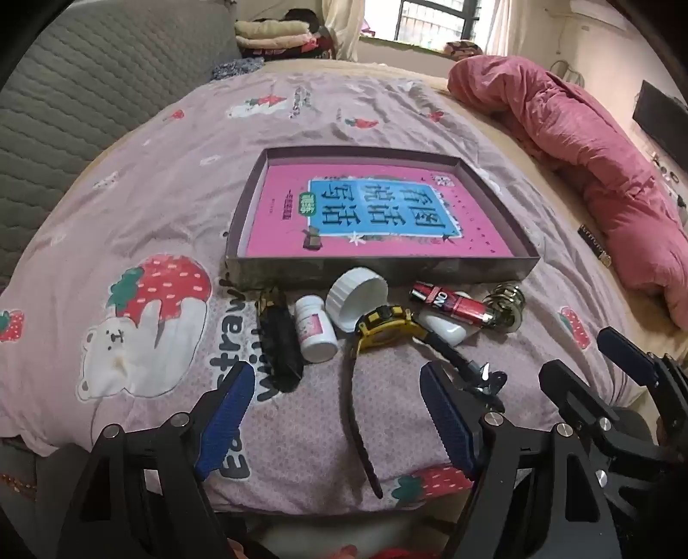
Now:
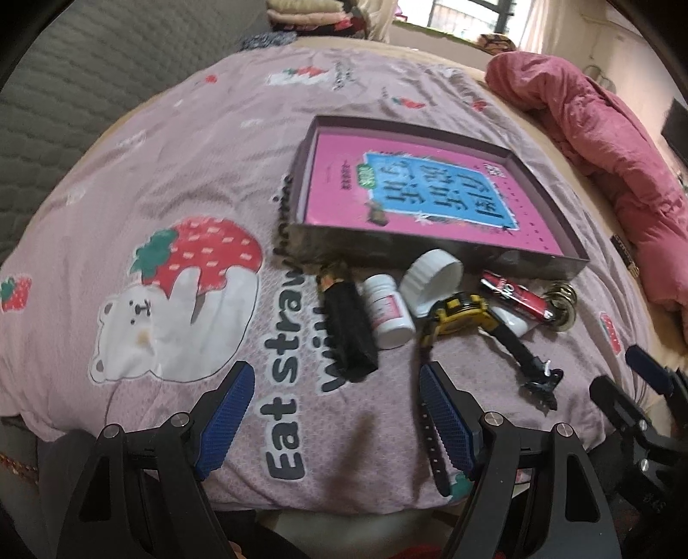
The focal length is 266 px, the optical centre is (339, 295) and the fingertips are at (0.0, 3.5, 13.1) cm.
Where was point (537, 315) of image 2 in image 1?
[474, 320]
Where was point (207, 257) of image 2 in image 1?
[167, 290]
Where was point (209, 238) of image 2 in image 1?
[168, 274]
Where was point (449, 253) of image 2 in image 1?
[371, 270]
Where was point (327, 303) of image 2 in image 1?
[263, 325]
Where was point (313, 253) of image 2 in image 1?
[251, 282]
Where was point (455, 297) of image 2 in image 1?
[375, 311]
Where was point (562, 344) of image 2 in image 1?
[513, 345]
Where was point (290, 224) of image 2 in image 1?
[227, 258]
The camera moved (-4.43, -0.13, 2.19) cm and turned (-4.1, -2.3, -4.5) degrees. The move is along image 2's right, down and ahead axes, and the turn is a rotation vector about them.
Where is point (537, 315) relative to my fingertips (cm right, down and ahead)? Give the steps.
Match in image 1: (474, 320)
Lens distortion: too large to triangulate
Depth ≈ 17.5 cm
Right of the camera ≈ 16.3 cm
Down from the camera ≈ 1.7 cm
Offset = (right, down, depth) − fingertips = (16.3, 1.7, 17.5) − (0.0, 3.5, 13.1) = (16.3, -1.8, 4.4) cm
Would closing now pinch that exact spot? no
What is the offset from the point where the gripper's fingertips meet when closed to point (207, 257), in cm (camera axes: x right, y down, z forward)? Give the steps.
Match in image 1: (167, 290)
Lens distortion: too large to triangulate
Depth ≈ 19.0 cm
Right of the camera ≈ -10.4 cm
Down from the camera ≈ -3.0 cm
Offset = (right, down, depth) − fingertips = (-10.4, -3.0, 19.0) − (0.0, 3.5, 13.1) = (-10.4, -6.5, 5.9) cm
Would closing now pinch that exact spot? no
